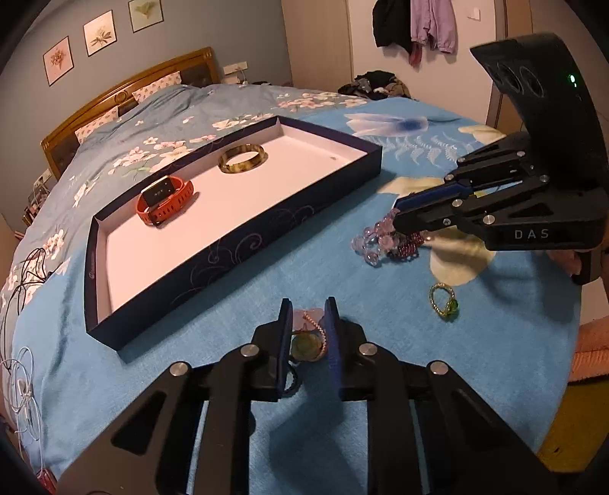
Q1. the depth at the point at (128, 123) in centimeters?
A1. ~111.2 cm

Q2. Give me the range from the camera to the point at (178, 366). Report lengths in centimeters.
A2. ~6.4 cm

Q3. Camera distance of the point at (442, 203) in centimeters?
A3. ~13.0 cm

